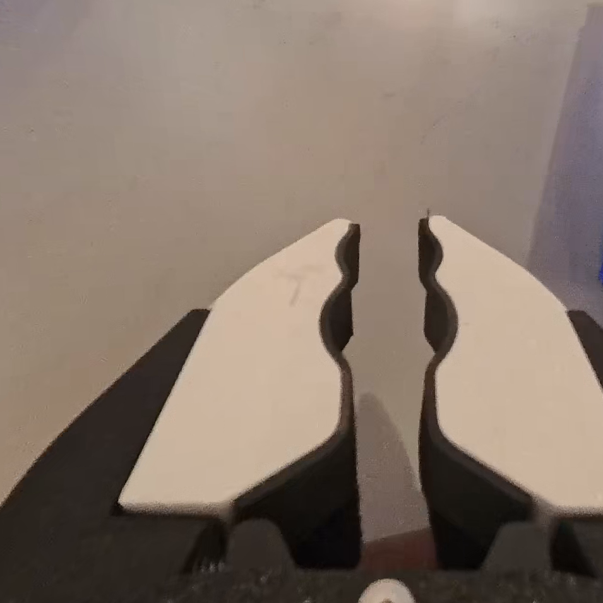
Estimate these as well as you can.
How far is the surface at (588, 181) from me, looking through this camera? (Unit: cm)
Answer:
22.7 cm
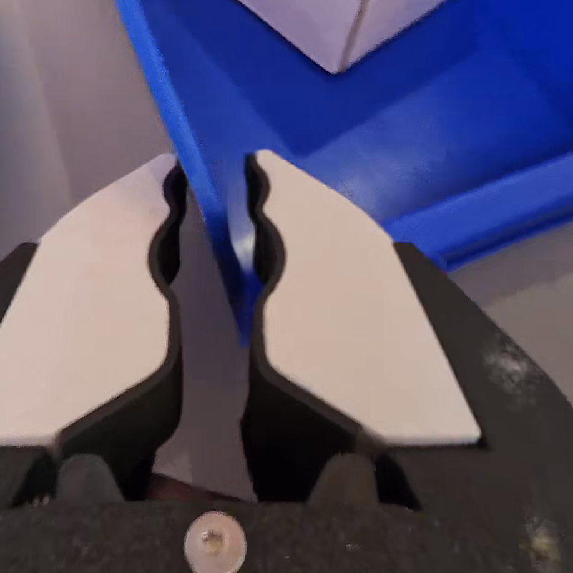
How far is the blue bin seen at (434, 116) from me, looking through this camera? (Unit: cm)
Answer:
23.0 cm
